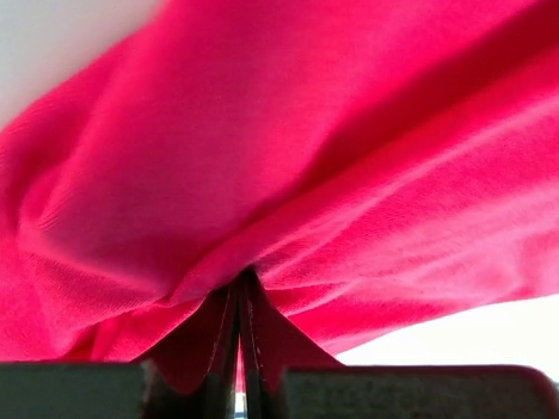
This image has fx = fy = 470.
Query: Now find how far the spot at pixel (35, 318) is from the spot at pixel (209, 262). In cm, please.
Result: 6.0 cm
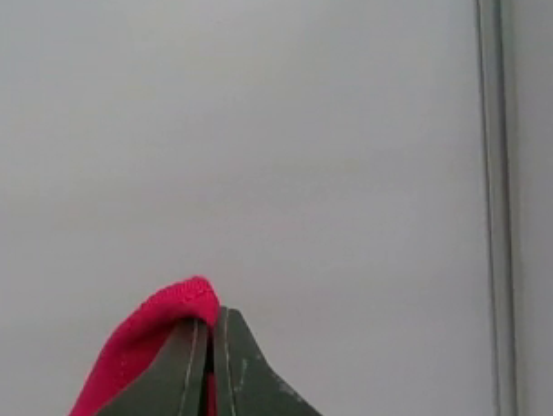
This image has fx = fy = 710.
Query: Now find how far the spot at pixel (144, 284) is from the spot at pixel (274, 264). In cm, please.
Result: 16.0 cm
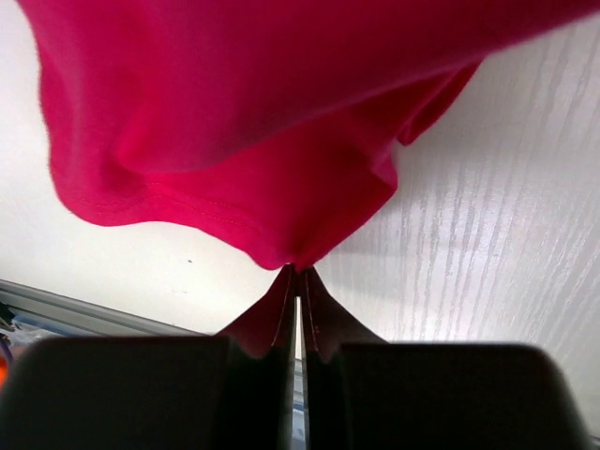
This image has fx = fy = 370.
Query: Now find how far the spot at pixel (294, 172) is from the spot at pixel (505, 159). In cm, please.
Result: 6.4 cm
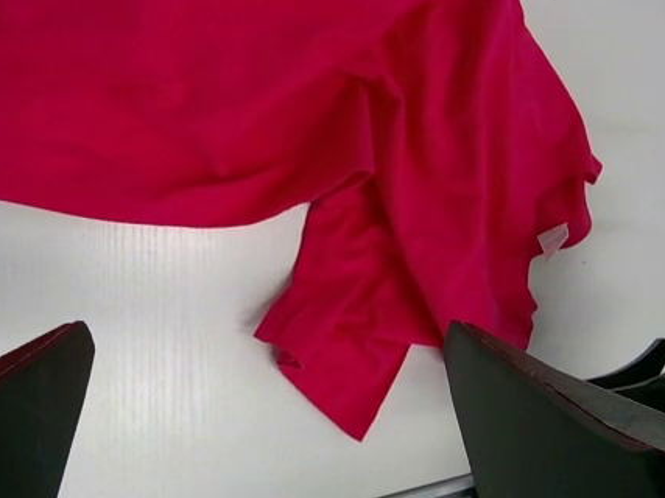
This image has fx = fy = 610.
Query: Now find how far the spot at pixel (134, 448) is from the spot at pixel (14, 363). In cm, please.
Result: 29.4 cm
